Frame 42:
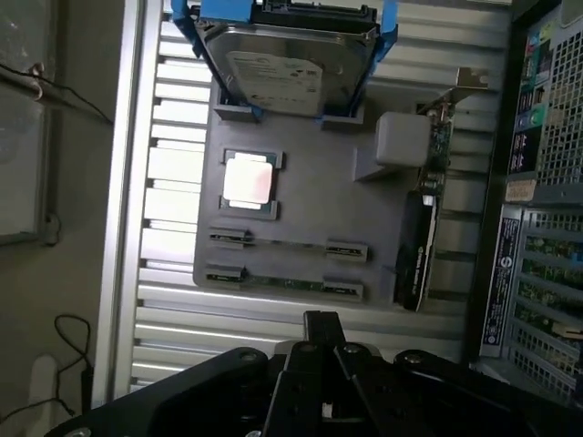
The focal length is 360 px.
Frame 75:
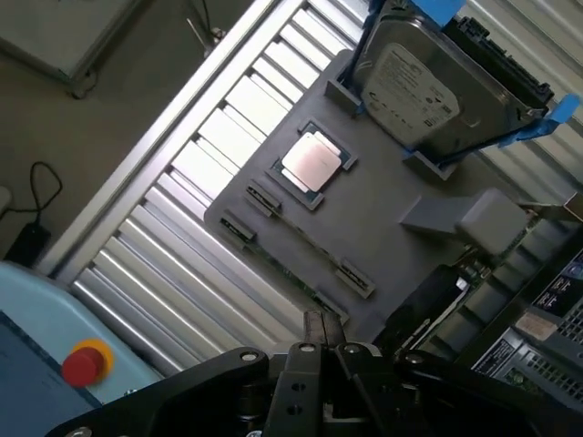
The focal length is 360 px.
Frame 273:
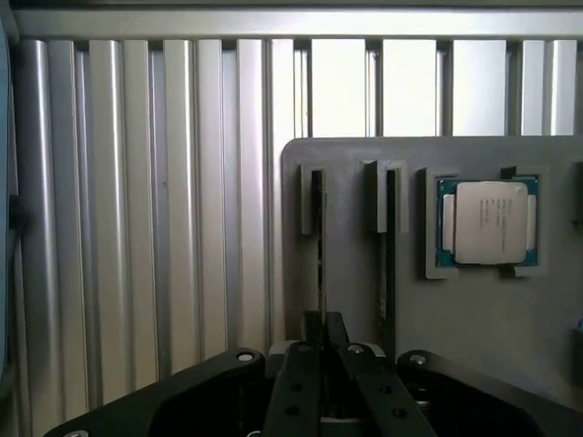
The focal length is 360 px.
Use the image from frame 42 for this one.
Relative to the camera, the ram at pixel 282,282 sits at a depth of 35 cm.
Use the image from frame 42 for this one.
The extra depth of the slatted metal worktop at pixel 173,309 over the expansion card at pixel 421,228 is 10 cm.
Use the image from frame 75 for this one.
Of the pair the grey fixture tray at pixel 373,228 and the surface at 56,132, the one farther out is the surface at 56,132.
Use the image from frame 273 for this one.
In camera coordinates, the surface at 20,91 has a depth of 19 cm.
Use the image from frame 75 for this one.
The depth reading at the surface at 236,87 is 34 cm.
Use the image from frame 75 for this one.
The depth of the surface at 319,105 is 33 cm.
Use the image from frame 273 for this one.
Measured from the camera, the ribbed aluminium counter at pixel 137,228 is 20 cm away.
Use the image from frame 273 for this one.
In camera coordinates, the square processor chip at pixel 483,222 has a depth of 18 cm.
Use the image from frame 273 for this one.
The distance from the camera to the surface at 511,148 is 19 cm.
